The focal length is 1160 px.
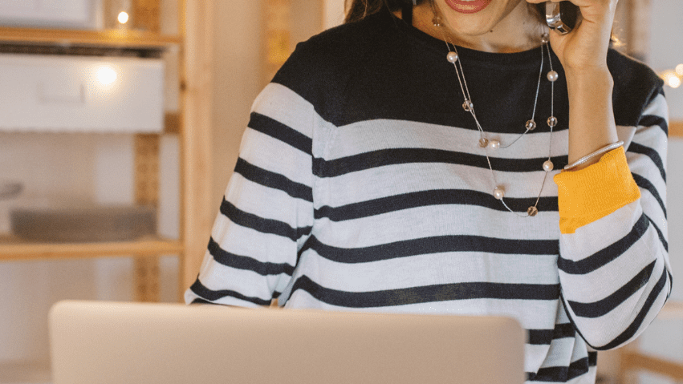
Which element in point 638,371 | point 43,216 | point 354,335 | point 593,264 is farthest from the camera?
point 638,371

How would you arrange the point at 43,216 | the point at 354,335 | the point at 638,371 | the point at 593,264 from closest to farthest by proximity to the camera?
the point at 354,335
the point at 593,264
the point at 43,216
the point at 638,371

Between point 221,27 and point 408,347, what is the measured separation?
2.13 m

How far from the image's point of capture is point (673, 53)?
3.28m

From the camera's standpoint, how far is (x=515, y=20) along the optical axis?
1.47 metres

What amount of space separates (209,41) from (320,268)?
1194 mm

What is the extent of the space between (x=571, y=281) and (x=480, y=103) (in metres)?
0.27

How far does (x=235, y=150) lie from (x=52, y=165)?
1.40 feet

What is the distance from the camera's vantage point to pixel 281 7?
2.81 m

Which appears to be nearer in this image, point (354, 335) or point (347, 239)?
point (354, 335)

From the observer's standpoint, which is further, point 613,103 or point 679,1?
point 679,1

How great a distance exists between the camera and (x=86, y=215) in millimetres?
2385

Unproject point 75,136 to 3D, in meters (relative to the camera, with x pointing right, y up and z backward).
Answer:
(-0.60, 0.13, -2.69)

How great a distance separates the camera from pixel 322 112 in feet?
4.47

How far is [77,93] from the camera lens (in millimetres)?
2362

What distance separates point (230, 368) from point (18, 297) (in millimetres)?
1991

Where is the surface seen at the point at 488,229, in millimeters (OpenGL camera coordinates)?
(172, -44, -1345)

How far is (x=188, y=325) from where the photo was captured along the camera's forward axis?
801 mm

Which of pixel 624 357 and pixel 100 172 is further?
pixel 624 357

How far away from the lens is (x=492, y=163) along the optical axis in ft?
4.54

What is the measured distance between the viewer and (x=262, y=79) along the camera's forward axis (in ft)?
9.37

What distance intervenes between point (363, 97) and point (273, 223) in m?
0.19

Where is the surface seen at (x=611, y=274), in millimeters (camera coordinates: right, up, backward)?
(288, -88, -1214)
